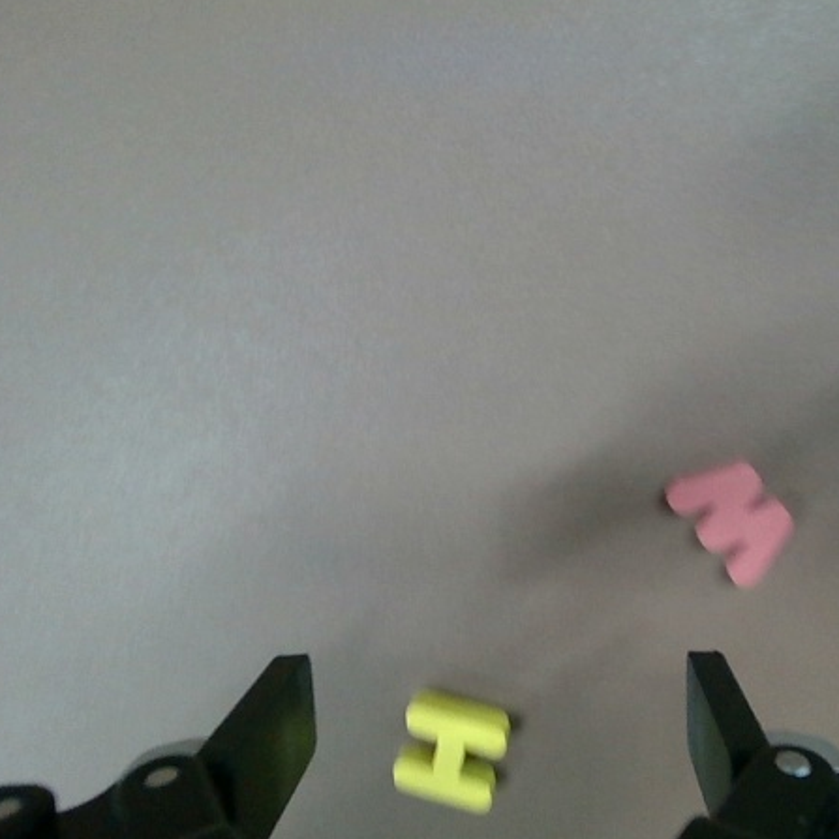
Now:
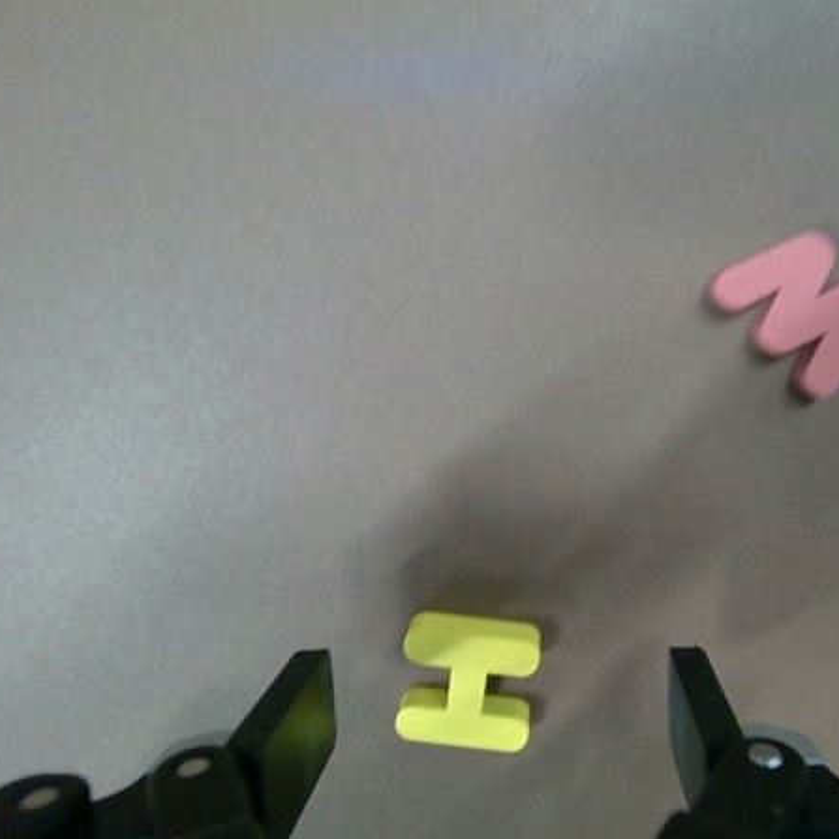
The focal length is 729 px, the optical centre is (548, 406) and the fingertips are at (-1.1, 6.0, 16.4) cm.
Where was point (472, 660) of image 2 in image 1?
[454, 731]
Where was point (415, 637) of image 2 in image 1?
[415, 708]
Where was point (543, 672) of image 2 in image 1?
[509, 749]
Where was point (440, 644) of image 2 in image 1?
[432, 718]
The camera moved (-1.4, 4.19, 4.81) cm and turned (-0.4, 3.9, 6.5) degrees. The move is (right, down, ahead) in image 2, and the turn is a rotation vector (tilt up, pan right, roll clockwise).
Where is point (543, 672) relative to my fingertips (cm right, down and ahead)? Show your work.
Match in image 1: (509, 749)
Lens distortion: small
Without the rotation = (509, 749) rotated by (0.4, -3.9, -6.5) degrees = (498, 749)
Shift in y = 749 - 672 = 77 px
Pixels from centre = 749 - 406 = 343 px
Depth = (focal length * move down - pixels from centre * move ahead) / shift = (729 * 4.19 - 343 * 4.81) / 77 = (3054.51 - 1649.83) / 77 = 1404.68 / 77 = 18.2 cm
Right of the camera = (x - centre x) * depth / focal length = (543 - 548) * 18.2 / 729 = -0.1 cm
Down from the camera = (y - centre y) * depth / focal length = (672 - 406) * 18.2 / 729 = 6.6 cm
From the fingertips = (right, down, depth) - fingertips = (-0.1, 6.6, 18.2) - (-1.1, 6.0, 16.4) = (1.0, 0.6, 1.8) cm
Is that point where the fingertips would close? no
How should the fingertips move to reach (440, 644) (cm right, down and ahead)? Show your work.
Match in image 1: (432, 718)
Lens distortion: small
Without the rotation = (432, 718) rotated by (0.4, -3.9, -6.5) degrees = (417, 730)
Shift in y = 730 - 644 = 86 px
Pixels from centre = 730 - 406 = 324 px
Depth = (focal length * move down - pixels from centre * move ahead) / shift = (729 * 4.19 - 324 * 4.81) / 86 = (3054.51 - 1558.44) / 86 = 1496.07 / 86 = 17.4 cm
Right of the camera = (x - centre x) * depth / focal length = (440 - 548) * 17.4 / 729 = -2.6 cm
Down from the camera = (y - centre y) * depth / focal length = (644 - 406) * 17.4 / 729 = 5.7 cm
From the fingertips = (right, down, depth) - fingertips = (-2.6, 5.7, 17.4) - (-1.1, 6.0, 16.4) = (-1.5, -0.3, 1.0) cm
Is that point where the fingertips would close? maybe
